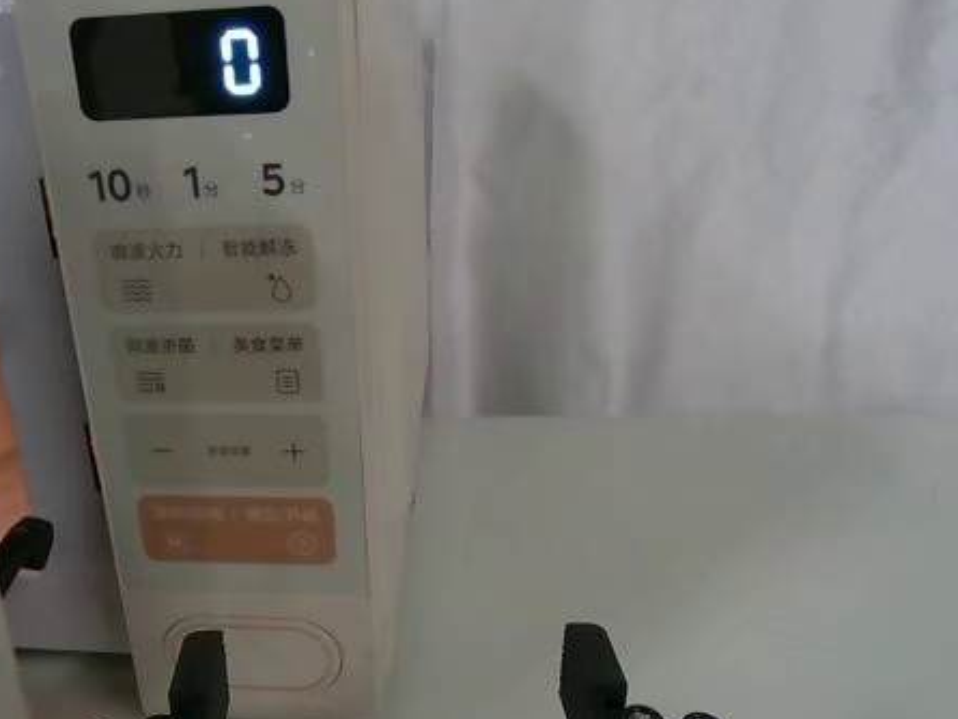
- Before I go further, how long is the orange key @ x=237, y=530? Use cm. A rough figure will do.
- approx. 6cm
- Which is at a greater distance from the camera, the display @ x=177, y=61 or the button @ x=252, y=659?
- the button
